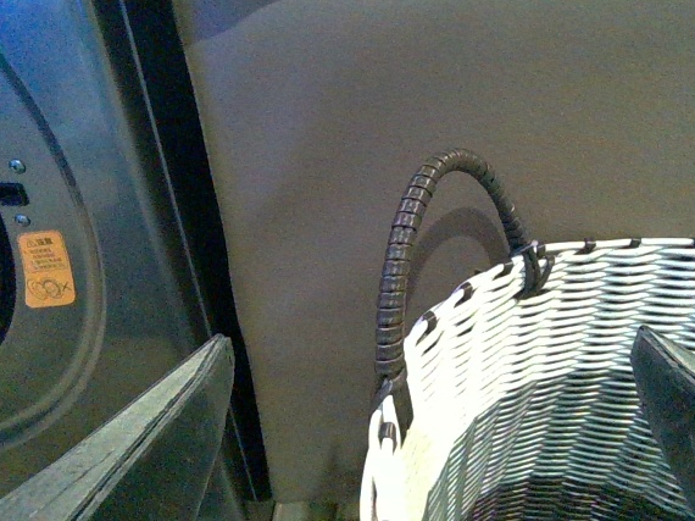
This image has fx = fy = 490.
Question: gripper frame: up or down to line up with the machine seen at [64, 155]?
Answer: down

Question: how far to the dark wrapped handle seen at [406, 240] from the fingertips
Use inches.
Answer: 3.9 inches

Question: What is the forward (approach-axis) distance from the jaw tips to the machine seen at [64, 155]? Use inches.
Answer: 7.4 inches

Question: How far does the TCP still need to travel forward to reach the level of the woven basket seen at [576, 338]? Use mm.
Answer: 186 millimetres

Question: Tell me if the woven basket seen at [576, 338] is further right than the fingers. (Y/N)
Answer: Y

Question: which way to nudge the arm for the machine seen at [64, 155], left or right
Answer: left

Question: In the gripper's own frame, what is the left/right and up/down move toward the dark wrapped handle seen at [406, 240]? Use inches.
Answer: right 0.1 inches, down 1.2 inches

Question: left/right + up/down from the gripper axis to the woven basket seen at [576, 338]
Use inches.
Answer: right 5.1 inches, down 6.6 inches

